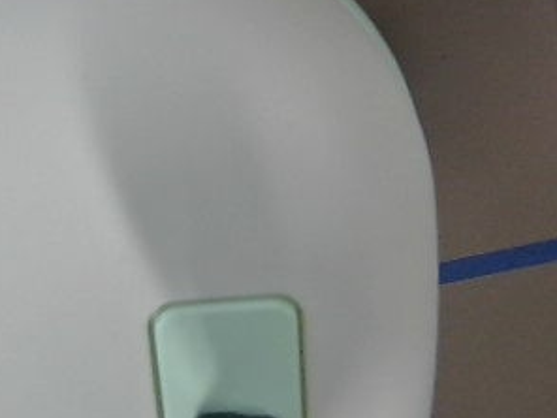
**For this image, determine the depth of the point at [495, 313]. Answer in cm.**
It's 37.0 centimetres away.

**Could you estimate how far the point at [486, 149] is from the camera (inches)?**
13.2 inches, roughly.

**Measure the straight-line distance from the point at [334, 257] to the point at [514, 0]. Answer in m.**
~0.194 metres

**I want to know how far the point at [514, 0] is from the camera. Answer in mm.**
That's 308 millimetres.

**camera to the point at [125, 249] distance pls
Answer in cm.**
It's about 13.9 centimetres away.

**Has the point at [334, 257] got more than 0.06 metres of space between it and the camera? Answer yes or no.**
Yes

